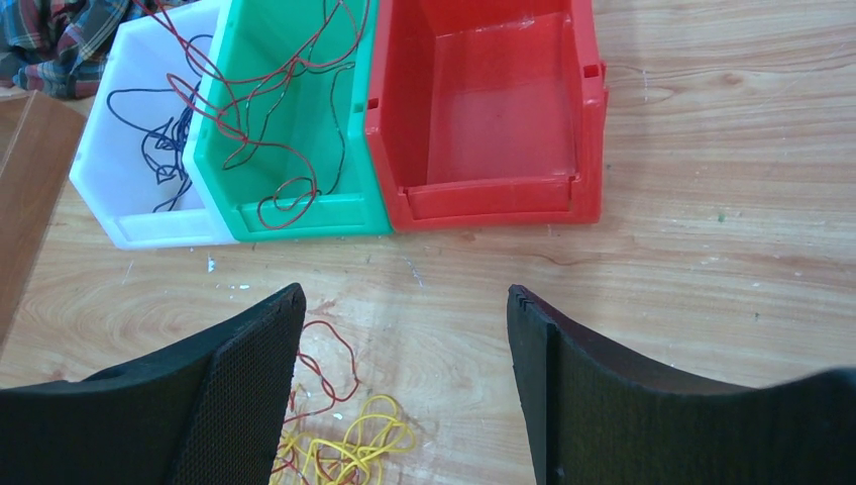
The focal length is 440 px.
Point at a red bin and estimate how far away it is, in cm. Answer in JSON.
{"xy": [486, 116], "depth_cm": 30.3}
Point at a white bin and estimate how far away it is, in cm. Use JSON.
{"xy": [111, 177], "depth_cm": 33.4}
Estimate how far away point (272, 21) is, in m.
0.325
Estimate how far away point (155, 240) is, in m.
0.331
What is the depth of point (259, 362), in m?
0.108
